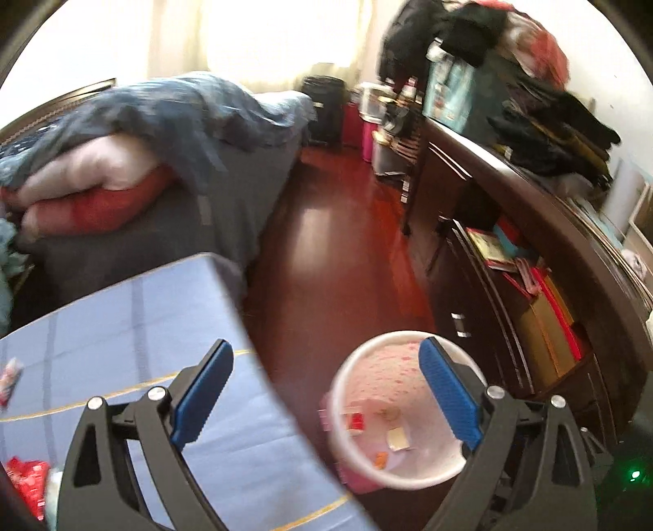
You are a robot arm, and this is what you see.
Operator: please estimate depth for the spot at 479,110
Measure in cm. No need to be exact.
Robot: 56
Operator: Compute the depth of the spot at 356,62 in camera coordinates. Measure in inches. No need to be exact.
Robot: 75
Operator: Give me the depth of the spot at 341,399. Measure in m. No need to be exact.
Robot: 0.26
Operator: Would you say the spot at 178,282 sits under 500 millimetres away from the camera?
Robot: yes
